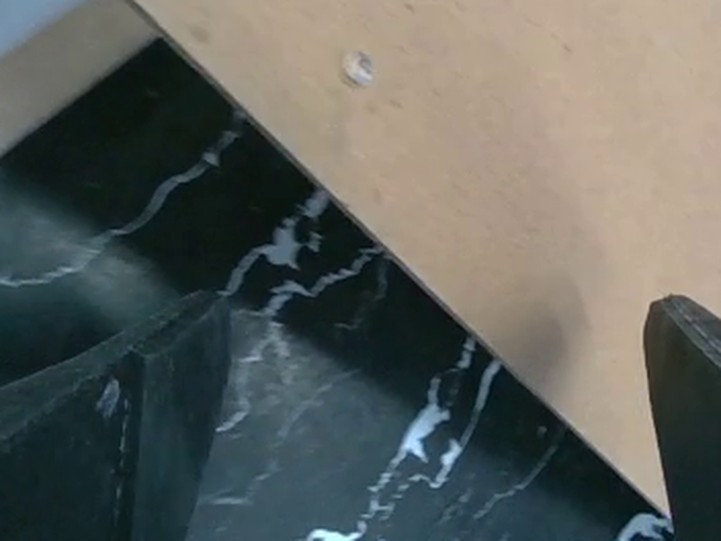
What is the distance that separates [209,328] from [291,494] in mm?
106

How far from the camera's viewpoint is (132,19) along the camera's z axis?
8.53 inches

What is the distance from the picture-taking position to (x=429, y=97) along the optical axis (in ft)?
0.497

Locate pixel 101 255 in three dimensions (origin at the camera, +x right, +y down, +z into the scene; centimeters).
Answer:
(-5.9, -0.4, 21.7)

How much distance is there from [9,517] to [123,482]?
2.6 cm

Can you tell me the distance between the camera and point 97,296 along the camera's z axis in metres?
0.216

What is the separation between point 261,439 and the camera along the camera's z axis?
0.234m

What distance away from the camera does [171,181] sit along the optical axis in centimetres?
22.2

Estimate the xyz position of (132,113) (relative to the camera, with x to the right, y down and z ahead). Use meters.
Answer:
(-0.053, -0.038, 0.218)

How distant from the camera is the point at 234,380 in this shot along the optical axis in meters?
0.230

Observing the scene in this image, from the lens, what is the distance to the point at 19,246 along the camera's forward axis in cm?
20.9

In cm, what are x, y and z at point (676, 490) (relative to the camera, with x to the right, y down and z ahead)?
(4.5, 3.1, 12.3)

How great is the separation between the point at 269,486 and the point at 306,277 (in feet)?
0.177

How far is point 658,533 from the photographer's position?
0.960ft

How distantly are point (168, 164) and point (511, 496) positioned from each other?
0.453 feet

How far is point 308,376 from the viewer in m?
0.238
